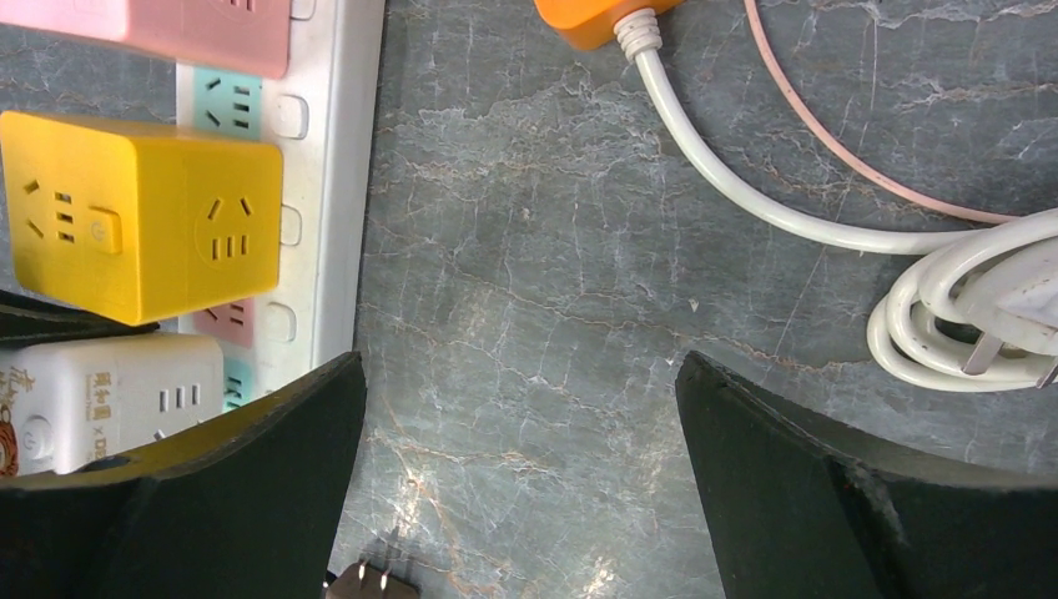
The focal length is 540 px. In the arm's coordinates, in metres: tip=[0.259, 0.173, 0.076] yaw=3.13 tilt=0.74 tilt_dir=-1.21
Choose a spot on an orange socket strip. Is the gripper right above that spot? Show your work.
Orange socket strip: pixel (585, 31)
Spot straight below the gripper: (578, 308)
Error right in the image ≈ 0.006 m
Error up in the image ≈ 0.097 m
Image right, in the arm's axes = (cos(yaw), sin(yaw)) = (cos(3.13), sin(3.13)) = (-1.000, 0.012)
Image up, in the arm's axes = (-sin(yaw), cos(yaw)) = (-0.012, -1.000)
Move = error right · image right + error up · image up = 0.006 · (-1.000, 0.012) + 0.097 · (-0.012, -1.000) = (-0.007, -0.097) m
Target = tip + move = (0.259, 0.173) + (-0.007, -0.097) = (0.252, 0.076) m
Distance to move = √((-0.007)² + (-0.097)²) = 0.097 m
Lined up (within 0.02 m)? 0.097 ≥ 0.02, so no
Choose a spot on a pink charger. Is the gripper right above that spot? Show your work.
Pink charger: pixel (230, 34)
Spot straight below the gripper: (578, 308)
Error right in the image ≈ -0.103 m
Error up in the image ≈ 0.097 m
Image right, in the arm's axes = (cos(yaw), sin(yaw)) = (cos(3.13), sin(3.13)) = (-1.000, 0.012)
Image up, in the arm's axes = (-sin(yaw), cos(yaw)) = (-0.012, -1.000)
Move = error right · image right + error up · image up = -0.103 · (-1.000, 0.012) + 0.097 · (-0.012, -1.000) = (0.102, -0.098) m
Target = tip + move = (0.259, 0.173) + (0.102, -0.098) = (0.361, 0.075) m
Distance to move = √(0.102² + (-0.098)²) = 0.141 m
Lined up (within 0.02 m)? 0.141 ≥ 0.02, so no
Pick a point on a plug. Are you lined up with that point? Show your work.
Plug: pixel (145, 200)
Spot straight below the gripper: (578, 308)
Error right in the image ≈ -0.113 m
Error up in the image ≈ 0.045 m
Image right, in the arm's axes = (cos(yaw), sin(yaw)) = (cos(3.13), sin(3.13)) = (-1.000, 0.012)
Image up, in the arm's axes = (-sin(yaw), cos(yaw)) = (-0.012, -1.000)
Move = error right · image right + error up · image up = -0.113 · (-1.000, 0.012) + 0.045 · (-0.012, -1.000) = (0.112, -0.046) m
Target = tip + move = (0.259, 0.173) + (0.112, -0.046) = (0.371, 0.127) m
Distance to move = √(0.112² + (-0.046)²) = 0.121 m
Lined up (within 0.02 m)? 0.121 ≥ 0.02, so no
